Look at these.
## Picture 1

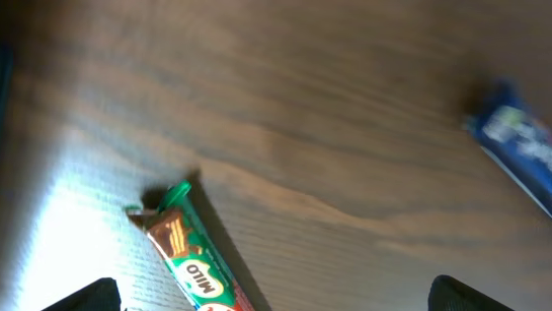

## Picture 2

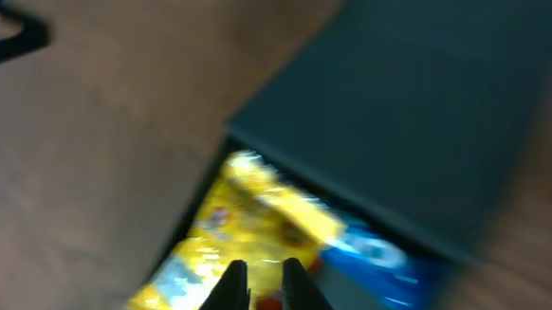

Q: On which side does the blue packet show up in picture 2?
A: right
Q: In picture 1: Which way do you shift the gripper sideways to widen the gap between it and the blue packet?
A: left
